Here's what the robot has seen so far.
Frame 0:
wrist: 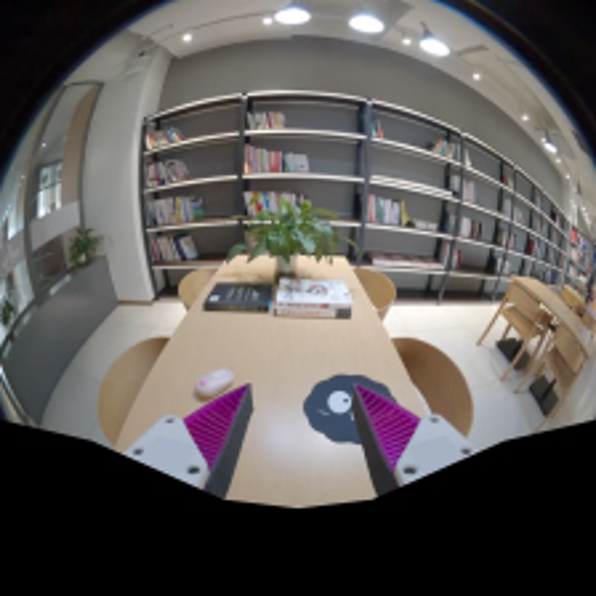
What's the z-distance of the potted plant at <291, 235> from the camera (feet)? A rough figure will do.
3 feet.
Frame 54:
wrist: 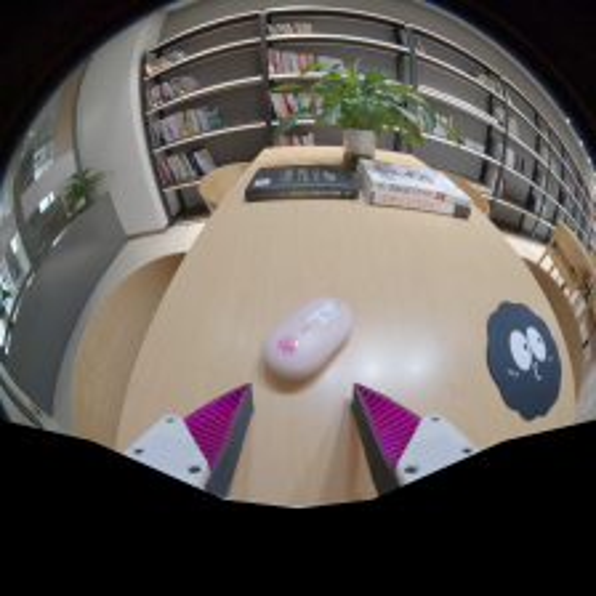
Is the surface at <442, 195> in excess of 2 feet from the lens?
No.
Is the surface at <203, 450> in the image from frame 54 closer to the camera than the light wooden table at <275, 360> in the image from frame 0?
Yes.
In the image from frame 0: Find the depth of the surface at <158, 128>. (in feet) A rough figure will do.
5 feet.
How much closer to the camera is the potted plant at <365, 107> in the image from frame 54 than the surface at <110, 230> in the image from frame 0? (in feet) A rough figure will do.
5 feet.
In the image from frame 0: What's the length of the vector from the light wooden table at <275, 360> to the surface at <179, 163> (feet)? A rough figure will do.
7 feet.
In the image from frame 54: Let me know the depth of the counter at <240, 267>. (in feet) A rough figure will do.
1 foot.
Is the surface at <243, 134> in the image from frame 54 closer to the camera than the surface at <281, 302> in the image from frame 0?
No.
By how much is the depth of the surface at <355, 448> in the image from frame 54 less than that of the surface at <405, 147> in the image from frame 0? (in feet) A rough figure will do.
5 feet.
